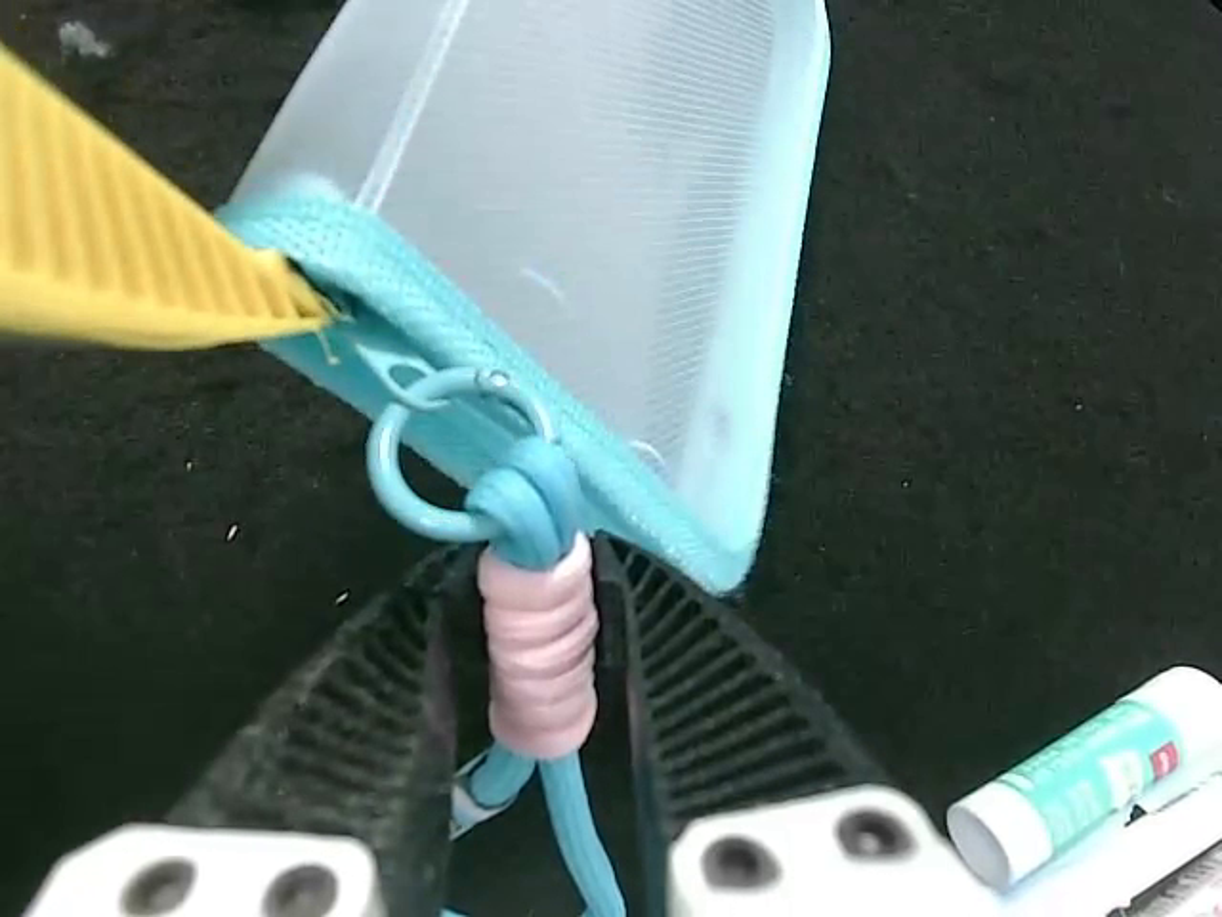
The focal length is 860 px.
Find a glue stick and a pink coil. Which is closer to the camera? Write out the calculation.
Glue stick: at (1089, 778), depth ≈ 22.2 cm
Pink coil: at (541, 616), depth ≈ 11.7 cm
Comparison: 11.7 < 22.2
Closer to the camera: pink coil
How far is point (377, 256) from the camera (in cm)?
11.9
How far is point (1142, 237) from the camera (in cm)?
30.5
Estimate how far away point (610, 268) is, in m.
0.235
